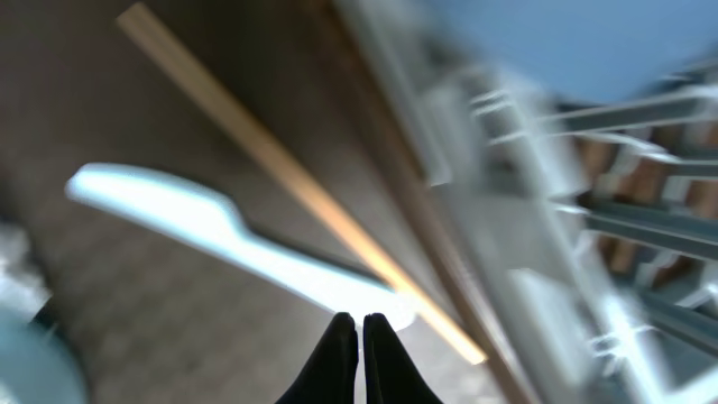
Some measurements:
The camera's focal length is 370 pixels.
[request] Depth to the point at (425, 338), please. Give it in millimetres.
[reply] Maybe 192 millimetres.
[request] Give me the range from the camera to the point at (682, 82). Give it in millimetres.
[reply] It's 105 millimetres away.
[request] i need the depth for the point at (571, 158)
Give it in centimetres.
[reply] It's about 18.5 centimetres away.
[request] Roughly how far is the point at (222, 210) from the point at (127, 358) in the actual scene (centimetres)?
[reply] Around 9.1 centimetres.
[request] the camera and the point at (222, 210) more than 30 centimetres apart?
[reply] No
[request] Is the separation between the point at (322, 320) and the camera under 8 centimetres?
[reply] No
